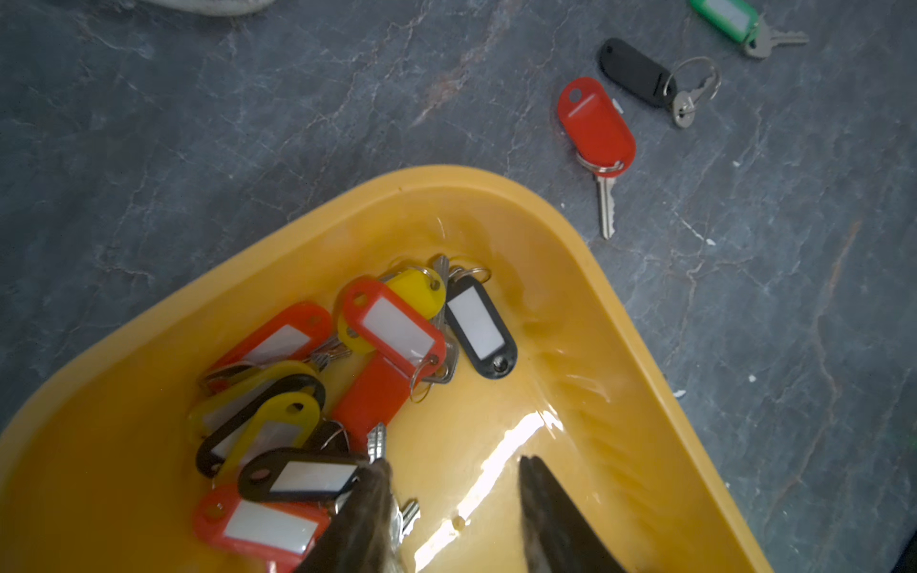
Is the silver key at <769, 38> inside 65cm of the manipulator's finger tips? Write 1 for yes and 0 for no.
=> 1
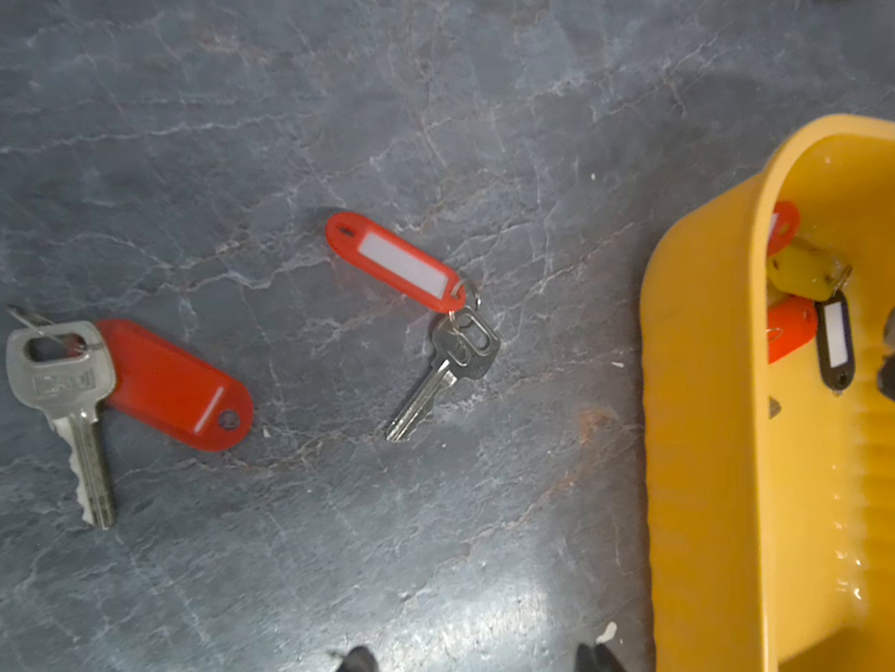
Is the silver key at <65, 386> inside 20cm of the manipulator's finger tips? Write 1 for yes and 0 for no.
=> 1
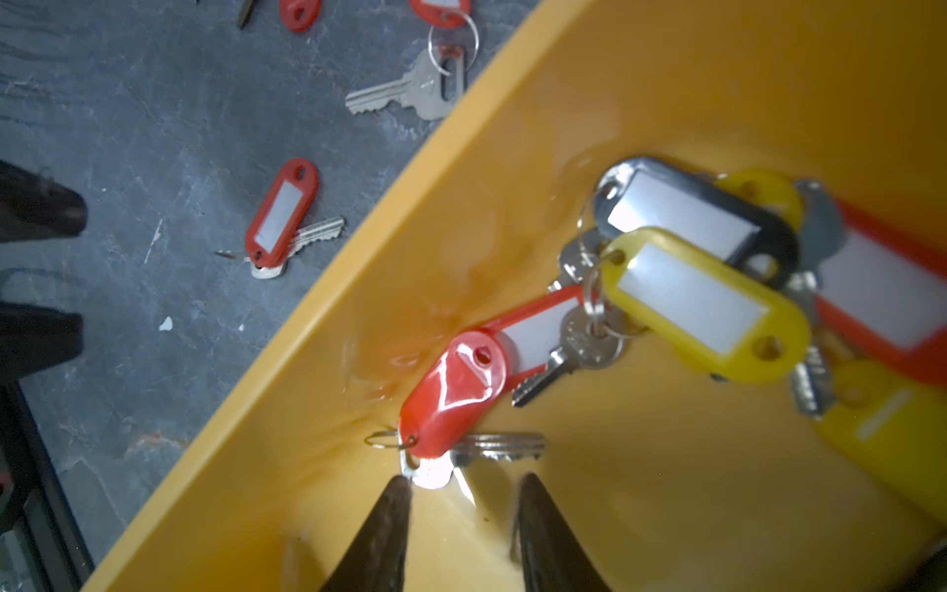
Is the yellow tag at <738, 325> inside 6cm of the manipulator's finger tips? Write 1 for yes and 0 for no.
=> 0
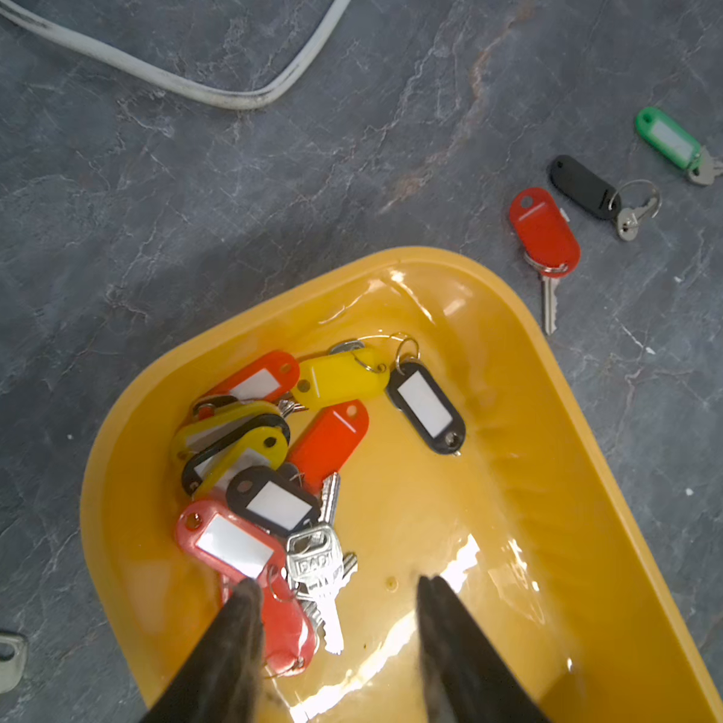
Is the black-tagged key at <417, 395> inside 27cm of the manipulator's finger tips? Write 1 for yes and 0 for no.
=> 1
